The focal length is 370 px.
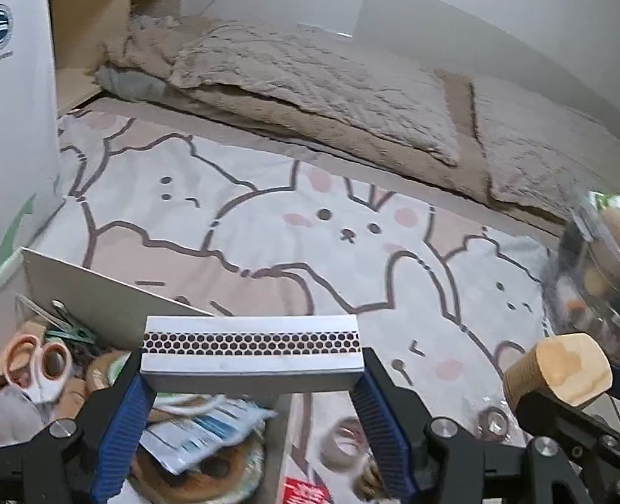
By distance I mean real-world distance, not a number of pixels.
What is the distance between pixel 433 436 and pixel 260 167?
0.612 metres

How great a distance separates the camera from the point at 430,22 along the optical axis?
3.092 feet

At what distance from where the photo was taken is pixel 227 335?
0.106 m

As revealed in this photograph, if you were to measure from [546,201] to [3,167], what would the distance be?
3.473 feet

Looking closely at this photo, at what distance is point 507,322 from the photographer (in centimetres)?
54.0

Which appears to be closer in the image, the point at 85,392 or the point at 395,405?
the point at 395,405

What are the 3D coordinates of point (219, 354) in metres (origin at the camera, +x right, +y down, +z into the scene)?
(-0.026, 0.030, 0.102)

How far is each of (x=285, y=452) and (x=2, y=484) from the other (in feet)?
0.640

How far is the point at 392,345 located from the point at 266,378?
1.244 ft

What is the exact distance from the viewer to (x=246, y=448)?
10.32 inches

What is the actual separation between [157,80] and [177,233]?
0.440m

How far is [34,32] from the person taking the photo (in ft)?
0.832

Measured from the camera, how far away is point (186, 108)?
2.387 feet

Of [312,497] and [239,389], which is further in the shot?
[312,497]

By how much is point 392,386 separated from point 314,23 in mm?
1169

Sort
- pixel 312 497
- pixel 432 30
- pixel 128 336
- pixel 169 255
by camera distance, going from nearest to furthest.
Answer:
pixel 312 497, pixel 128 336, pixel 169 255, pixel 432 30

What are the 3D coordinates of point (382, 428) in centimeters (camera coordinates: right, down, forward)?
(2.0, 4.5, 8.8)

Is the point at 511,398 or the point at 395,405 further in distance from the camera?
the point at 511,398

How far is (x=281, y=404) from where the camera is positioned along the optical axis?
0.884 ft

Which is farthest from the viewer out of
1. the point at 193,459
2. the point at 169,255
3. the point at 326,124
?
the point at 326,124

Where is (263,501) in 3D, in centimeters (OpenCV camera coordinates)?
(-2.6, 17.2, 21.2)

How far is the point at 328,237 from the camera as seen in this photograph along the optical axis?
0.571 m

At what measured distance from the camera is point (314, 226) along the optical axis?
0.579m
